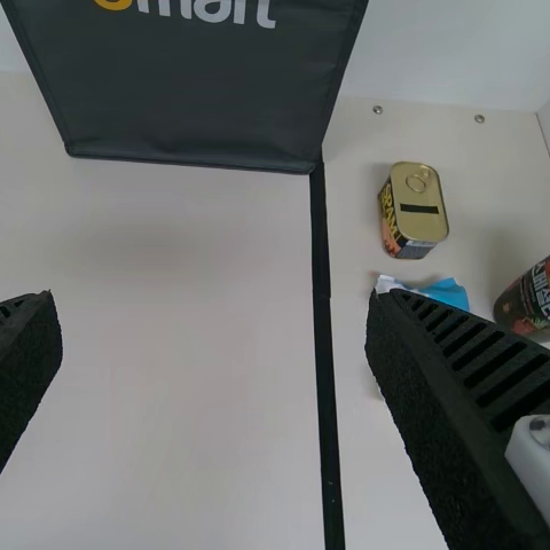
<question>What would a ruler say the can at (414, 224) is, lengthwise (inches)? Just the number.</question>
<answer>4.2</answer>
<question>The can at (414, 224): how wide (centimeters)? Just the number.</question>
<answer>6.4</answer>
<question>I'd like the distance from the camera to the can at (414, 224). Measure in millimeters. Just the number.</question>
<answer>464</answer>
